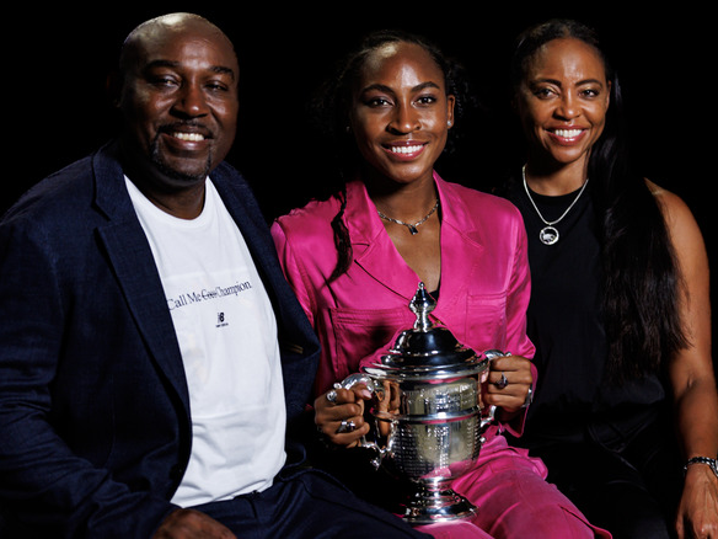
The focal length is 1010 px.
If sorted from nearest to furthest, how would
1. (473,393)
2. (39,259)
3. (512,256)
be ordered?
(39,259), (473,393), (512,256)

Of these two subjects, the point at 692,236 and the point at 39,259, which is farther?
the point at 692,236

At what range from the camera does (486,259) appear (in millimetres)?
2608

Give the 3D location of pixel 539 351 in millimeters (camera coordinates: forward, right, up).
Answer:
(2808, 504, -229)

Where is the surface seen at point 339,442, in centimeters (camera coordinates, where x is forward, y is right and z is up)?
(231, -4, -40)

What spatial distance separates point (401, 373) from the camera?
7.11 feet

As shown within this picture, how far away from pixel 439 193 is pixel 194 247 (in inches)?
32.6

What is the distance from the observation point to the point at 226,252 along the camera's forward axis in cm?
219

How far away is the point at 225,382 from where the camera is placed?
6.76ft

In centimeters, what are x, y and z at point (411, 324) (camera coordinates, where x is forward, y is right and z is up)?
(253, 13, -14)

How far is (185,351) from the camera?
2013 millimetres

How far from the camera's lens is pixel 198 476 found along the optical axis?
6.61ft

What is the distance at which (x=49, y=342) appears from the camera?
72.7 inches

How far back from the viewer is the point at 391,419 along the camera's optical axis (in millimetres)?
2221

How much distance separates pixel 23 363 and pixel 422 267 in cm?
111

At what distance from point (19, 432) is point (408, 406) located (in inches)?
31.8

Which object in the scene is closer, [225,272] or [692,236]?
[225,272]

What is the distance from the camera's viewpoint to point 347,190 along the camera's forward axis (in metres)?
2.68

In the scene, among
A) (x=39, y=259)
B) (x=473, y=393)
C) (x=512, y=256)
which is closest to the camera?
(x=39, y=259)

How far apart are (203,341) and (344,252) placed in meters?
0.60

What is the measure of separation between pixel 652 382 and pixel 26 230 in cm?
176

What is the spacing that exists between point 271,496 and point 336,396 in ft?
0.87
